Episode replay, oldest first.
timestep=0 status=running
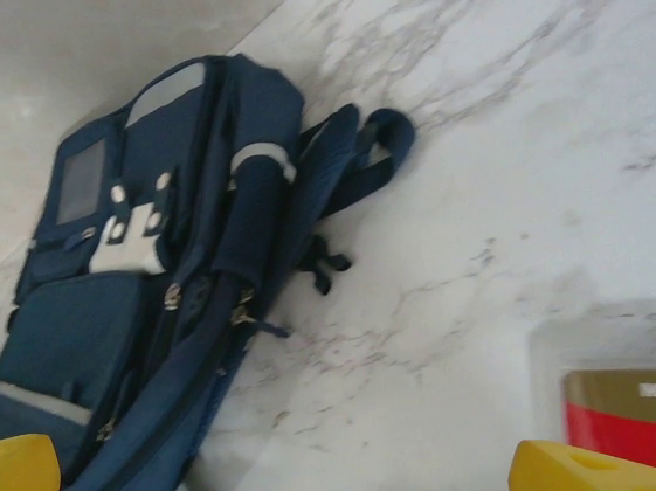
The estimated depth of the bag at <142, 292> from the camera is 30.7 cm.
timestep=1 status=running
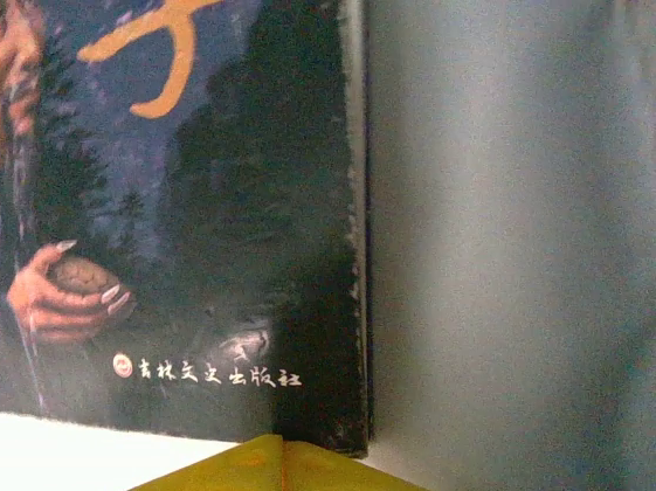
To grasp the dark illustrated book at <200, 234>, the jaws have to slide left.
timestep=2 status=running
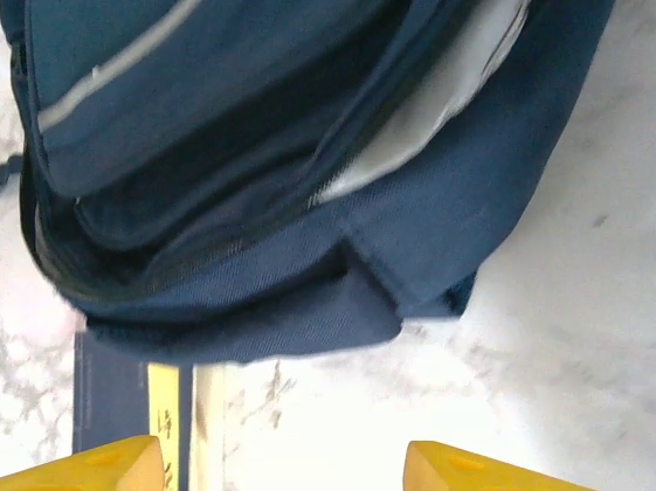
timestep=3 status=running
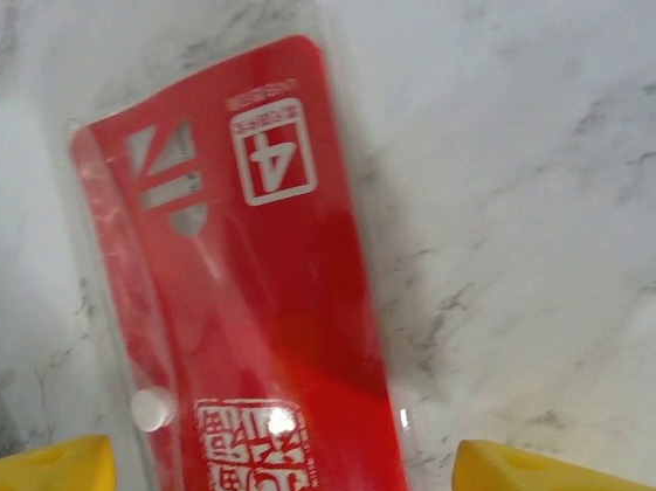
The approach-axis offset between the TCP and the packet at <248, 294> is 3.5 cm.
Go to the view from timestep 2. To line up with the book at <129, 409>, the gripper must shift left.
